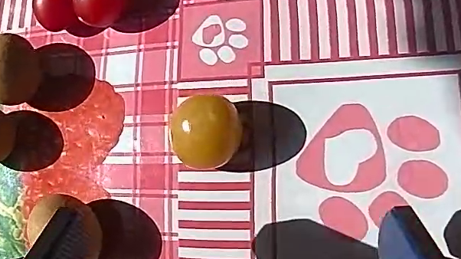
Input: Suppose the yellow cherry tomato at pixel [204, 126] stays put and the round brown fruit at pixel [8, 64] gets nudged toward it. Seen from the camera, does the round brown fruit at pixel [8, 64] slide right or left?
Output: right
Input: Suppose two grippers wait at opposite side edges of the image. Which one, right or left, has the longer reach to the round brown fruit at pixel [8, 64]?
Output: right
